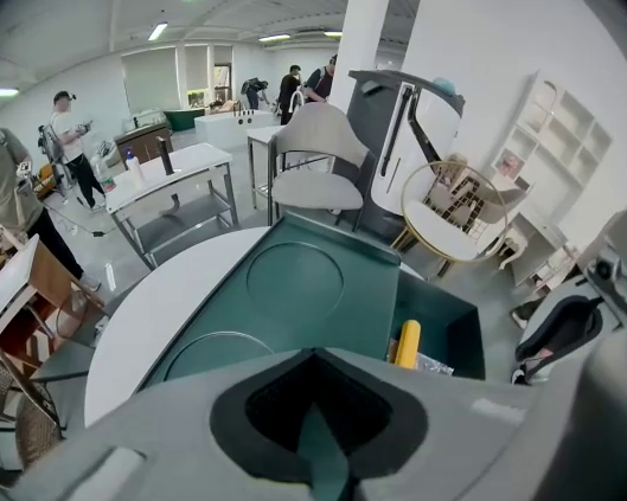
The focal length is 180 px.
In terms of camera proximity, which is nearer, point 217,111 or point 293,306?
point 293,306

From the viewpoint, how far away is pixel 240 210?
171.5cm

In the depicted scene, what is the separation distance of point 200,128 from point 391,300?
4018 mm

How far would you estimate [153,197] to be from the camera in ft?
2.29

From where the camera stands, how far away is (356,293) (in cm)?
14.7

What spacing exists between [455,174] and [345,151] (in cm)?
120.0

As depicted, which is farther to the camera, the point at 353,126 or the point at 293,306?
the point at 353,126

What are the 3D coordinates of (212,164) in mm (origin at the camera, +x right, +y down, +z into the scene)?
(-558, -489, 876)

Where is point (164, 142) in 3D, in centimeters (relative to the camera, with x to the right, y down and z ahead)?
(-69.7, -51.8, 62.8)

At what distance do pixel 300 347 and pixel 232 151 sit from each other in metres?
3.56

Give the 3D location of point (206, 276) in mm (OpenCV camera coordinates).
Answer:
(-143, 34, 217)

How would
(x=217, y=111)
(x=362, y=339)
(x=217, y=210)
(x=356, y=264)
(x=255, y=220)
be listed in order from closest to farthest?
(x=362, y=339) → (x=356, y=264) → (x=217, y=210) → (x=255, y=220) → (x=217, y=111)

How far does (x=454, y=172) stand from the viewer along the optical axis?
1.33 metres

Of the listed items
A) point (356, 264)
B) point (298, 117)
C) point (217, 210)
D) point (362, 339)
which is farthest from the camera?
point (217, 210)

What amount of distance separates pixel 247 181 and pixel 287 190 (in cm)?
159.1

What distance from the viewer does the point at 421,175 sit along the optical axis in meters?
0.94

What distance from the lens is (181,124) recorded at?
371.9cm

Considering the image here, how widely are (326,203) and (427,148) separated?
70.4cm

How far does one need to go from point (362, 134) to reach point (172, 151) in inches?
110.00

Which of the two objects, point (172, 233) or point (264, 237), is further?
point (172, 233)

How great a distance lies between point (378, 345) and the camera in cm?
11.7

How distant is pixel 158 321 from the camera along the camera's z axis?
0.16 m

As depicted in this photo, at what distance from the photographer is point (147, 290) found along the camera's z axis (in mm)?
181
